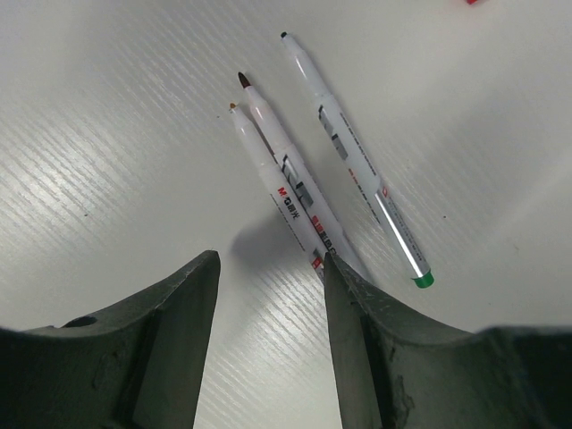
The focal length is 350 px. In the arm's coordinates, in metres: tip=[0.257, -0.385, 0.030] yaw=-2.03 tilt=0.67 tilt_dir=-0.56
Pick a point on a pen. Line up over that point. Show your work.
Pen: pixel (372, 188)
Going straight down, the gripper lands at: (285, 250)
Error right in the image ≈ 0.038 m
Error up in the image ≈ 0.029 m
Image right, in the arm's axes = (cos(yaw), sin(yaw)) = (cos(-2.03), sin(-2.03)) = (-0.443, -0.896)
Image up, in the arm's axes = (-sin(yaw), cos(yaw)) = (0.896, -0.443)
Move = error right * image right + error up * image up = 0.038 * (-0.443, -0.896) + 0.029 * (0.896, -0.443) = (0.009, -0.047) m
New position = tip + move = (0.257, -0.385) + (0.009, -0.047) = (0.266, -0.432) m
Length of the move = sqrt(0.009^2 + (-0.047)^2) = 0.048 m
Lined up already (within 0.02 m)? 0.048 >= 0.02, so no
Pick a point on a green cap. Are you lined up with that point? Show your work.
Green cap: pixel (424, 281)
Going straight down, the gripper lands at: (285, 250)
Error right in the image ≈ 0.066 m
Error up in the image ≈ -0.015 m
Image right, in the arm's axes = (cos(yaw), sin(yaw)) = (cos(-2.03), sin(-2.03)) = (-0.443, -0.896)
Image up, in the arm's axes = (-sin(yaw), cos(yaw)) = (0.896, -0.443)
Move = error right * image right + error up * image up = 0.066 * (-0.443, -0.896) + (-0.015) * (0.896, -0.443) = (-0.043, -0.052) m
New position = tip + move = (0.257, -0.385) + (-0.043, -0.052) = (0.214, -0.437) m
Length of the move = sqrt((-0.043)^2 + (-0.052)^2) = 0.067 m
Lined up (within 0.02 m)? 0.067 >= 0.02, so no
